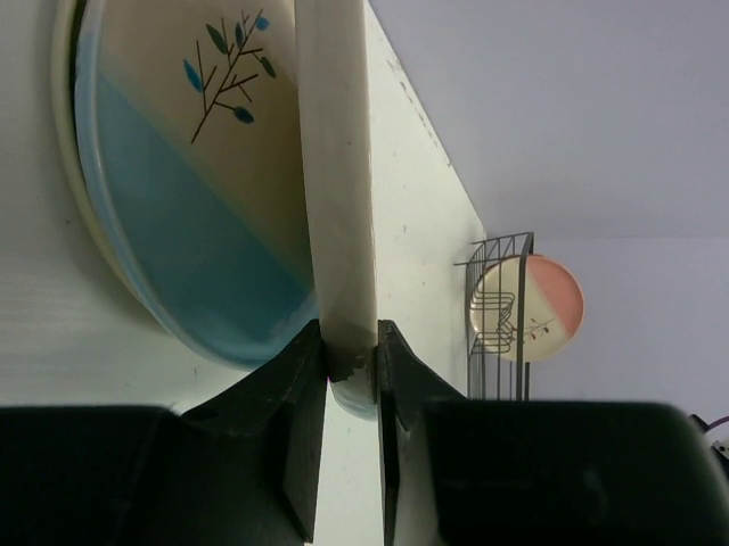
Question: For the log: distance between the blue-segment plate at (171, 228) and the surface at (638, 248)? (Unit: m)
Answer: Around 1.098 meters.

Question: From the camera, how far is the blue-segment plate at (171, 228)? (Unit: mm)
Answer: Around 165 millimeters.

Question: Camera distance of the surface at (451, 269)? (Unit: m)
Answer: Around 0.721 meters.

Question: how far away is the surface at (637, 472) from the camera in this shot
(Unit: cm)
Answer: Around 3.1 centimeters.

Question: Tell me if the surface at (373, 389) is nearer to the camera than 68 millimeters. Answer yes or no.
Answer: No.

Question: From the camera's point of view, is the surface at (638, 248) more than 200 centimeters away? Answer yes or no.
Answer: No.

